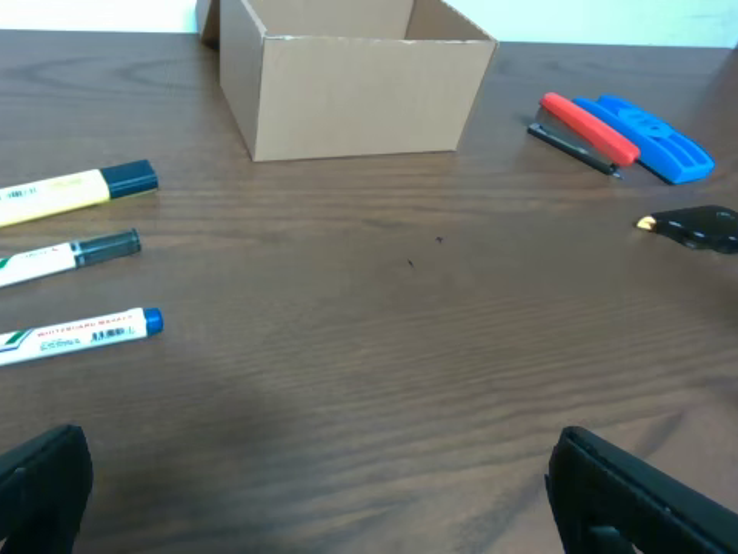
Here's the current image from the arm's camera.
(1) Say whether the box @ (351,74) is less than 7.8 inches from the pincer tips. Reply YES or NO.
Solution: NO
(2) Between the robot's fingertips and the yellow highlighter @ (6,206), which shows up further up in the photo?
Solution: The yellow highlighter @ (6,206) is further up in the photo.
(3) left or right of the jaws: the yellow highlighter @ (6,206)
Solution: Left, judging by the image.
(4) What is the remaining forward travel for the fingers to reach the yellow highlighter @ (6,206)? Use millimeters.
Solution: 217 millimeters.
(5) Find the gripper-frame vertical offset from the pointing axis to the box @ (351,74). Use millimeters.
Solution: In the gripper's frame, the vertical correction needed to align with the box @ (351,74) is 46 millimeters up.
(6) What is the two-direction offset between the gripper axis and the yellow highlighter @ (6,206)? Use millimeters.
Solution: It's 186 millimeters left and 21 millimeters down in the gripper's frame.
